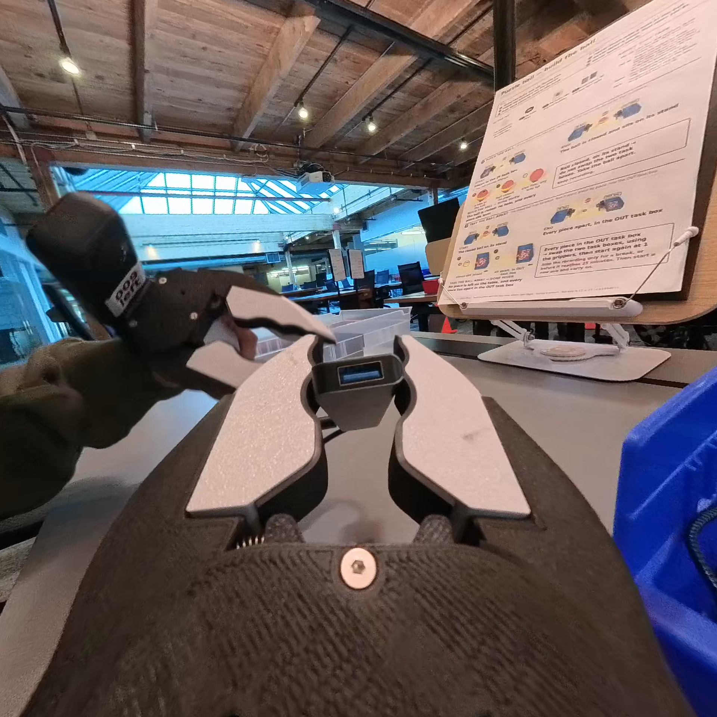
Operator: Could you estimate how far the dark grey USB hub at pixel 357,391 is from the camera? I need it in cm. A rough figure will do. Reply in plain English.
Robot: The z-distance from the camera to the dark grey USB hub at pixel 357,391 is 10 cm.
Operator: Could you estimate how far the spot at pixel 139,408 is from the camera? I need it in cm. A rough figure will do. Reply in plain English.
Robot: The z-distance from the camera to the spot at pixel 139,408 is 29 cm.
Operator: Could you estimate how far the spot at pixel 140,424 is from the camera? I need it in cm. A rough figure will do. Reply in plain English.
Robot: The z-distance from the camera to the spot at pixel 140,424 is 46 cm.
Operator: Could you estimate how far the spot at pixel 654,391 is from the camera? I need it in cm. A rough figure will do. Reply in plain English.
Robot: The z-distance from the camera to the spot at pixel 654,391 is 34 cm.
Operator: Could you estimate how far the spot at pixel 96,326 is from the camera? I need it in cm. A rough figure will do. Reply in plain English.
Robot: The z-distance from the camera to the spot at pixel 96,326 is 206 cm.
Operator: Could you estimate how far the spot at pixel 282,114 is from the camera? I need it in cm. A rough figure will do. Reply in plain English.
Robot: The z-distance from the camera to the spot at pixel 282,114 is 459 cm.
